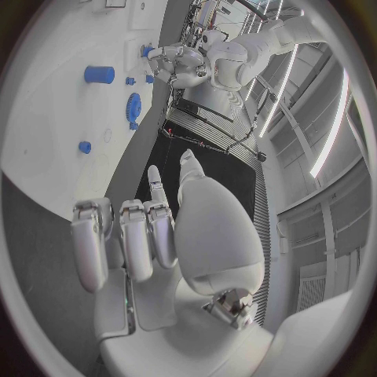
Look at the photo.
The actual distance between the point at 260,202 and the gear at 133,107 is close to 1.85 m.
The straight-line distance between the point at 161,157 and the point at 189,96 is 0.52 m.
In camera coordinates, the gear at 133,107 has a depth of 0.21 m.
Of the point at 260,202 and the point at 189,96, the more distant from the viewpoint is the point at 260,202.
